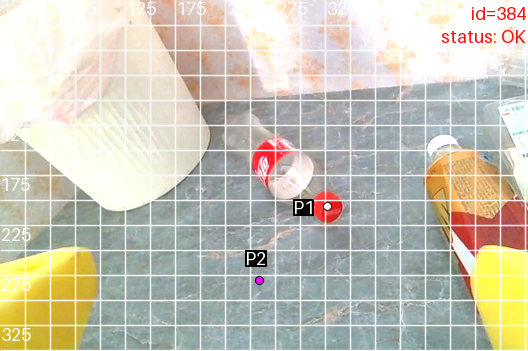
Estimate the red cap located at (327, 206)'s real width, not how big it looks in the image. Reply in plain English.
A gripper closing on the red cap located at (327, 206) needs an opening of about 0.031 m.

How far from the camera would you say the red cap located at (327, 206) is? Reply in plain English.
From the viewpoint of this photo, the red cap located at (327, 206) is 0.379 m away.

